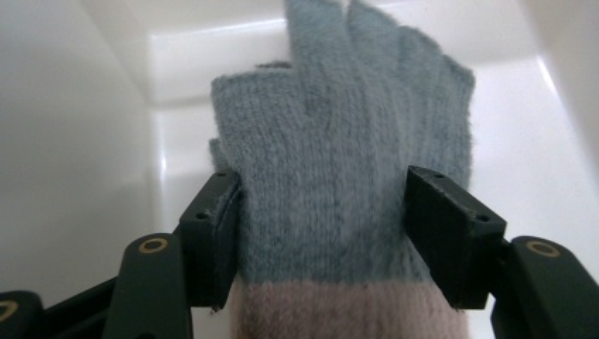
The surface at (329, 222) vs the surface at (509, 221): is the first one nearer the camera? Reply YES or NO.
YES

Can you tell how far the surface at (486, 68) is from the camera? (Unit: metres)
0.164 m

Find the depth of the surface at (554, 23). (Unit: metres)
0.168 m

Roughly how far is the surface at (386, 232) from the surface at (551, 60) in the actual scene? (Unit: metres)
0.151 m

farther from camera: the surface at (386, 232) than the surface at (551, 60)? Reply YES or NO.
NO

How far is the surface at (175, 189) from me, looking through this camera? (Unit: metres)
0.151 m

Please compute the straight-line distance between the surface at (486, 68) and the surface at (329, 222). (Unit: metres)
0.136 m

